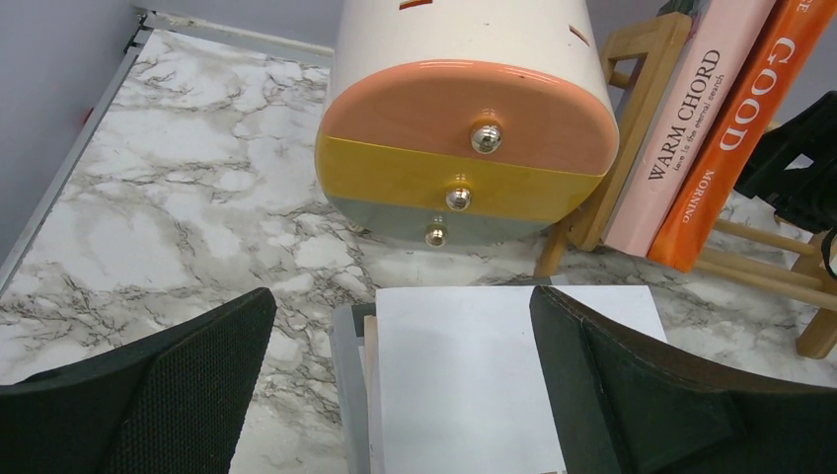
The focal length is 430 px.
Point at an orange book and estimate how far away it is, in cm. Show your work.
Pixel: (751, 118)
Edges: (718, 116), (759, 138)
Span in pixels = √((759 − 718)² + (138 − 116)²) = 47 px
True span ≈ 3.3 cm
Distance = focal length × true span ÷ span in pixels = 430 × 3.3 ÷ 47 = 30.2 cm
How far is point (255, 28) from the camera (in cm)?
55.1
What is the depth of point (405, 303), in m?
0.203
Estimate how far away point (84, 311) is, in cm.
38.4
